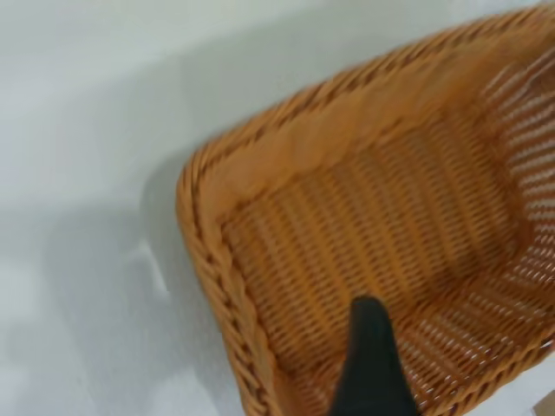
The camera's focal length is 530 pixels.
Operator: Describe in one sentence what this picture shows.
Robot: An empty brown woven basket sits on a pale surface, with a dark, blurry gripper finger reaching in from the bottom edge.
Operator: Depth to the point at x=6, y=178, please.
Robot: 31.6 cm
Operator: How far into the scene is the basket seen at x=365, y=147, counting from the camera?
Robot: 38.1 cm
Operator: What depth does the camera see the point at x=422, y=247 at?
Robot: 39.6 cm
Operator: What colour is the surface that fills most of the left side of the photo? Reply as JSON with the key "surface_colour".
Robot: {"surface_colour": "white"}
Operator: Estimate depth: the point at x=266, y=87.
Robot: 37.4 cm
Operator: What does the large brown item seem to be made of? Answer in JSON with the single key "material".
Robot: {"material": "wicker or a wicker-like weave"}
